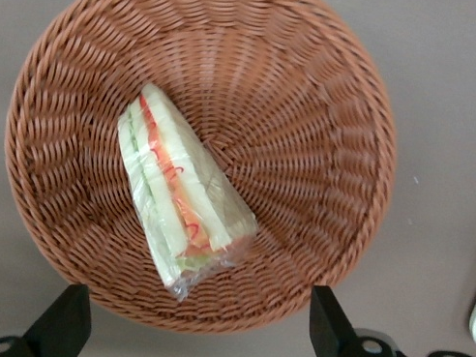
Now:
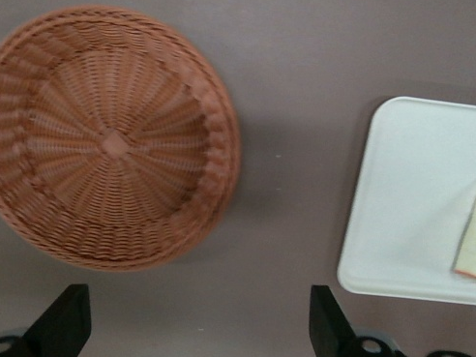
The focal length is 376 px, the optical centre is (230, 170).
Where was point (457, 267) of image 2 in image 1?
out of view
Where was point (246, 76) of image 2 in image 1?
[390, 73]
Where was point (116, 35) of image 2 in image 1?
[227, 8]
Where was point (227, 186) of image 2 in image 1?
[372, 227]
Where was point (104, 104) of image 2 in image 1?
[193, 106]
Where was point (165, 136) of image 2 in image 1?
[276, 153]
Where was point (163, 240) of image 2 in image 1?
[267, 292]
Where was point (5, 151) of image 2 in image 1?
[54, 171]
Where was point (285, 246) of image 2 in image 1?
[409, 291]
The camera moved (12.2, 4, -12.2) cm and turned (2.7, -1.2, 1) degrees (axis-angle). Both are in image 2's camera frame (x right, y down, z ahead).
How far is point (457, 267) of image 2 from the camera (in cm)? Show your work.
In image 1: out of view, so can't triangulate
Depth by eye ≈ 49.7 cm
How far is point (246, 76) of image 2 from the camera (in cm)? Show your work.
In image 1: (390, 73)
Lens distortion: small
With the camera's turn undone = (390, 73) rotated by (-2.7, 1.2, -1) degrees = (396, 88)
Disparity in x = 396 - 246 = 150 px
Pixels from centre = 396 - 230 = 166 px
Depth = (focal length · move right - pixels from centre · move ahead) / disparity = (376 · 12.2 - 166 · (-12.2)) / 150 = (4587.2 - (-2025.2)) / 150 = 6612.4 / 150 = 44.1 cm
